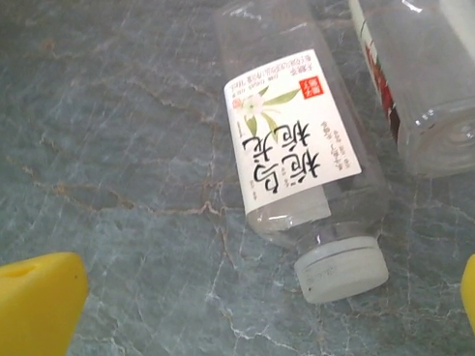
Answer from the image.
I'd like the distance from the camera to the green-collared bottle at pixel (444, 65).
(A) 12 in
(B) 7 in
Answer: B
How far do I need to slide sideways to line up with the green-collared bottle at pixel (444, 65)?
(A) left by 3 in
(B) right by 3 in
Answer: B
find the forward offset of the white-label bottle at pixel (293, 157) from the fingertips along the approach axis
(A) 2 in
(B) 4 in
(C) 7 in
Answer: B
